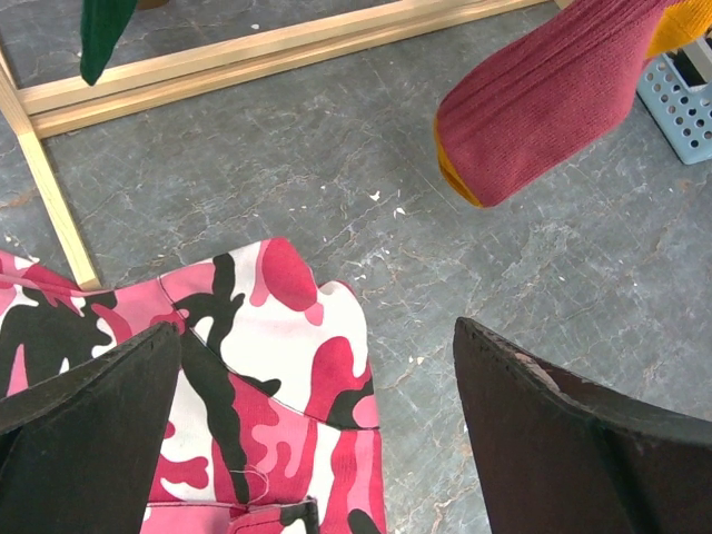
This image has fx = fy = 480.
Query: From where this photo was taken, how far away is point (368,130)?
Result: 17.4 inches.
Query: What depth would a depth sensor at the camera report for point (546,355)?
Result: 16.2 inches.
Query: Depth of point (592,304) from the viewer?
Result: 17.5 inches.
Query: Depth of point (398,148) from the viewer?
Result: 17.5 inches.
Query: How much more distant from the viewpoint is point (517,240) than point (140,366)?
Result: 13.2 inches.
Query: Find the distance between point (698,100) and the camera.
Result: 20.1 inches.
